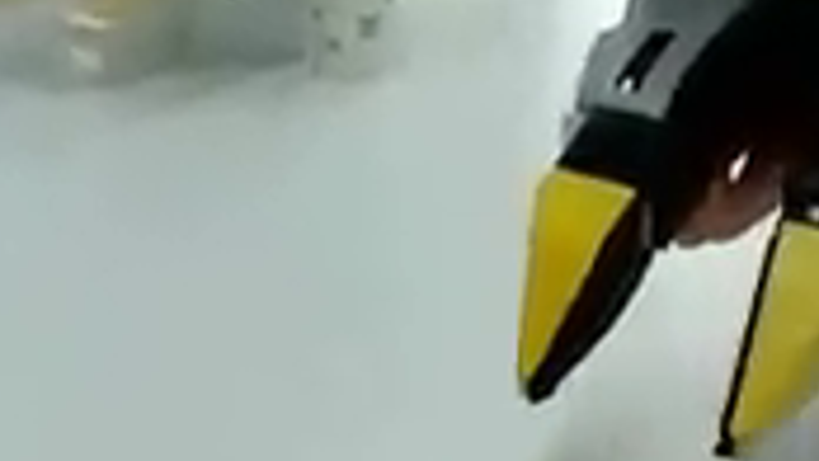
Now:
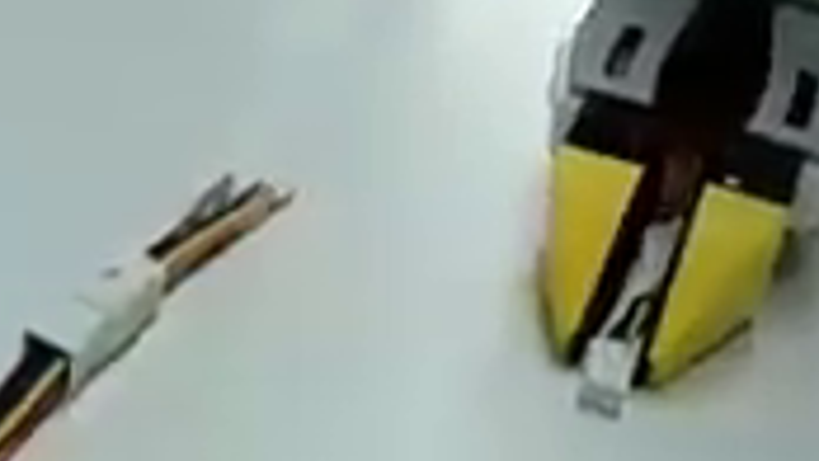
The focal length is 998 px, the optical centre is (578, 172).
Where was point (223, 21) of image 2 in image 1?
[335, 267]
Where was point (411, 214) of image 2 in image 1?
out of view
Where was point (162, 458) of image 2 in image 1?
out of view
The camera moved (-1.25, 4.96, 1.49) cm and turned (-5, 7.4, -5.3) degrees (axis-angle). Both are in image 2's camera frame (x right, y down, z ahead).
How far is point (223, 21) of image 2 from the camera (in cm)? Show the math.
In image 1: (335, 267)
Lens distortion: too large to triangulate
Depth: about 35.3 cm
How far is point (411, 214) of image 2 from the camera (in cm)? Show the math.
In image 1: out of view, so can't triangulate
Depth: about 24.6 cm
